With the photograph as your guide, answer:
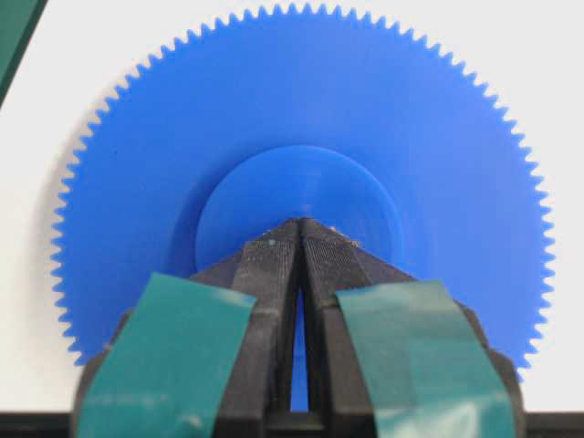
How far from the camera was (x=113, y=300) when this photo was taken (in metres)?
0.172

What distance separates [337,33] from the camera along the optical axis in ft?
0.570

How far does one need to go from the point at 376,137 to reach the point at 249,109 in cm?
3.9

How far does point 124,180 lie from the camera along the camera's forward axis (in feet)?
0.565

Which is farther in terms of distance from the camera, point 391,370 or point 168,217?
point 168,217

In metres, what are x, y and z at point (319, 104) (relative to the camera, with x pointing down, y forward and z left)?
(-0.033, 0.173, -0.011)

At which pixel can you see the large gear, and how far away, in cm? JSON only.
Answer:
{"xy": [301, 110], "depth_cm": 17.3}

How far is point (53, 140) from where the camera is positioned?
0.621 ft

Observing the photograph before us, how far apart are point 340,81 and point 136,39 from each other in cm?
6.8

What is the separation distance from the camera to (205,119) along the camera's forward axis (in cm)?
17.3

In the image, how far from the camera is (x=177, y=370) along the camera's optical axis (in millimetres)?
70

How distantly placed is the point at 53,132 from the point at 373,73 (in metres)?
0.104

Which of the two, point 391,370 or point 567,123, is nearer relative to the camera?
point 391,370

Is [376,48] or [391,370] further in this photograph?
[376,48]

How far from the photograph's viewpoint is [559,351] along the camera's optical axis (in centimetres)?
18.2

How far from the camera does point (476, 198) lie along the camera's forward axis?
0.173 meters

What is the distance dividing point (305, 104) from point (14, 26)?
0.328 ft

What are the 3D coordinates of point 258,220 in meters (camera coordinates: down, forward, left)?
(0.002, 0.170, 0.007)
